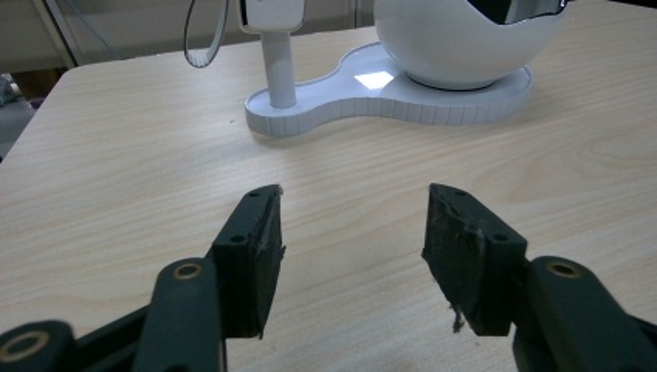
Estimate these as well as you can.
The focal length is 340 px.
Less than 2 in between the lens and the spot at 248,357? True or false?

false

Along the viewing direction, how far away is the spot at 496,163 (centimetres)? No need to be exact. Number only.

21

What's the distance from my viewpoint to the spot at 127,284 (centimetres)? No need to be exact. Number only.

15

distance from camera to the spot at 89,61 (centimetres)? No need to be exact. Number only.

136

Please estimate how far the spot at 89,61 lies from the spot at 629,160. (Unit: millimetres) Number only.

1713

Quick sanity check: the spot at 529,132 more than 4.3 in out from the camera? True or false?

true

